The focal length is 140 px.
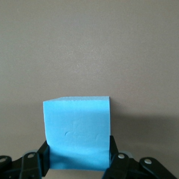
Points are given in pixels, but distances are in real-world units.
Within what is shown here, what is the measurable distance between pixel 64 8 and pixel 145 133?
0.627ft

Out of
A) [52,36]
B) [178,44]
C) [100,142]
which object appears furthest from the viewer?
[52,36]

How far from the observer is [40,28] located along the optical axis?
196 millimetres

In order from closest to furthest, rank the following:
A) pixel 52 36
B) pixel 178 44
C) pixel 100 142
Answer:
pixel 100 142 < pixel 178 44 < pixel 52 36

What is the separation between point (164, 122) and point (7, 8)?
0.847ft

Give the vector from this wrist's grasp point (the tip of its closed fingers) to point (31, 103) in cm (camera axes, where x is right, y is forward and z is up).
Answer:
(-7.1, 3.3, 4.1)

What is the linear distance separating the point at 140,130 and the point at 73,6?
18.1 centimetres

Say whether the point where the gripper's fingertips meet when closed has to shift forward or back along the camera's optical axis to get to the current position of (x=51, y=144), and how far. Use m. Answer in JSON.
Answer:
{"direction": "back", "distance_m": 0.036}

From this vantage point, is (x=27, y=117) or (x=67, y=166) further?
(x=27, y=117)

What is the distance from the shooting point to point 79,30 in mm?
187

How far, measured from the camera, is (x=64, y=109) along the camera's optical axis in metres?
0.125

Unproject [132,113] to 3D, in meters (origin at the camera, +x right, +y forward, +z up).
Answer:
(0.053, 0.177, -0.029)

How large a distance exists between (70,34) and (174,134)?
17.9 cm

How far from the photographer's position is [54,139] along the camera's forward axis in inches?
5.02

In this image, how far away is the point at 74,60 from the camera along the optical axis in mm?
188

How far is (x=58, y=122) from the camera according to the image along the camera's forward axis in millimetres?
126

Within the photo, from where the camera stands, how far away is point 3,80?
204 millimetres

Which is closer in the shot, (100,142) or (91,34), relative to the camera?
(100,142)

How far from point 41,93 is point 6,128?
0.072m

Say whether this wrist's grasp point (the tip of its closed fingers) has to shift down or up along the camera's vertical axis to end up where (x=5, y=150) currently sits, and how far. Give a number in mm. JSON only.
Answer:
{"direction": "down", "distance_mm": 26}

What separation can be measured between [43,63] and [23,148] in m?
0.120

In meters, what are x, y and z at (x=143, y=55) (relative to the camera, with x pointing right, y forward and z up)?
(0.066, 0.175, 0.042)

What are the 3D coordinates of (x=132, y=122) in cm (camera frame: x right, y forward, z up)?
(5.3, 17.7, -4.1)

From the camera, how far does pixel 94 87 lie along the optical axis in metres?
0.184

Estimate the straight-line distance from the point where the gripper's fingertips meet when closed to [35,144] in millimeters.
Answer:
74

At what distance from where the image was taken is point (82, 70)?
18.7 cm
